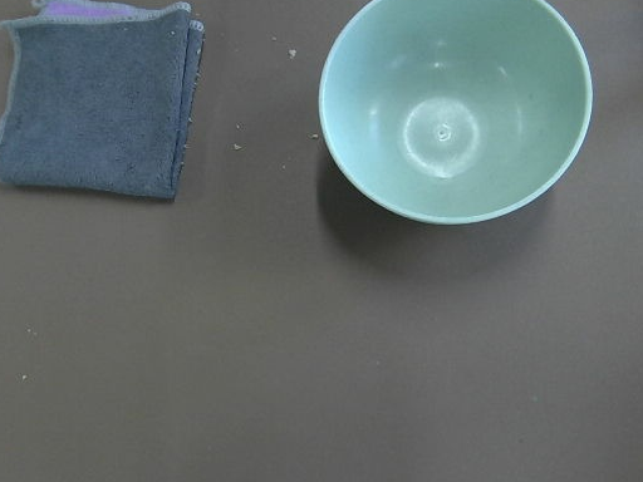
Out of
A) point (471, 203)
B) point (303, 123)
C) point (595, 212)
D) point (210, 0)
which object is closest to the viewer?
point (471, 203)

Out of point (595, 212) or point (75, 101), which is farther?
point (75, 101)

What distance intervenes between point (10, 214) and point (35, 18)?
13.2 cm

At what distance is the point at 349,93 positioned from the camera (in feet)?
1.06

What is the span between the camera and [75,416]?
1.137 ft

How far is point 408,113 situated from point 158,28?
0.17 metres

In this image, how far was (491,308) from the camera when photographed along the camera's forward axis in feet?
1.08

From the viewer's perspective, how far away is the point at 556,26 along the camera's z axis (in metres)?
0.30

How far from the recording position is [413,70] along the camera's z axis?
34.5cm

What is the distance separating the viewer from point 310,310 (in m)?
0.34

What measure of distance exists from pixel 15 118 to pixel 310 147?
0.20 metres

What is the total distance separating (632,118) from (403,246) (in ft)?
0.49

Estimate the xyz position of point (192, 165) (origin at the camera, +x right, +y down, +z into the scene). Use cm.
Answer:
(-8.2, -4.8, 36.8)

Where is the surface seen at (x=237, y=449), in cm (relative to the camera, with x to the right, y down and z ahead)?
(-4.8, 12.1, 33.2)

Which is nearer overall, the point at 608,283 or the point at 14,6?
the point at 608,283

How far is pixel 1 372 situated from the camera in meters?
0.36

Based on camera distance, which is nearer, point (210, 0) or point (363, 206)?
point (363, 206)

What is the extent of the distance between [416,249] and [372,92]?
0.309 feet

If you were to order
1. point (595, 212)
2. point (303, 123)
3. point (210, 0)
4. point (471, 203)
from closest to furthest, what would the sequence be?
point (471, 203) → point (595, 212) → point (303, 123) → point (210, 0)

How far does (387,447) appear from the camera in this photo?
0.32 m

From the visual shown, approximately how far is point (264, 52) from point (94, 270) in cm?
17.6

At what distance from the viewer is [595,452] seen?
1.018 ft

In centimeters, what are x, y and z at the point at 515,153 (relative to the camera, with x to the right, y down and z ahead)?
(10.8, -4.8, 32.7)
